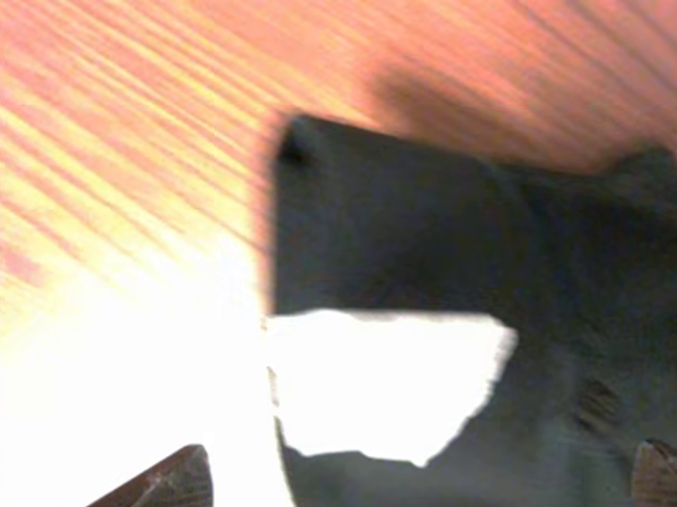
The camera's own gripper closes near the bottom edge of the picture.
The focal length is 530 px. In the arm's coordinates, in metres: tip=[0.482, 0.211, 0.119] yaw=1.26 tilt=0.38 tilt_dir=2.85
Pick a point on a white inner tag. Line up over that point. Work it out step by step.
White inner tag: at (385, 376)
Going straight down, the gripper lands at: (422, 359)
Error right in the picture ≈ -0.013 m
Error up in the picture ≈ 0.001 m
Picture right, in the arm's axes = (cos(yaw), sin(yaw)) = (cos(1.26), sin(1.26)) = (0.306, 0.952)
Picture up, in the arm's axes = (-sin(yaw), cos(yaw)) = (-0.952, 0.306)
Move = error right × picture right + error up × picture up = -0.013 × (0.306, 0.952) + 0.001 × (-0.952, 0.306) = (-0.005, -0.012) m
New position = tip + move = (0.482, 0.211) + (-0.005, -0.012) = (0.477, 0.199) m
Distance to move = √((-0.005)² + (-0.012)²) = 0.013 m
Lined up before moving (within 0.02 m)? 0.013 < 0.02, so yes
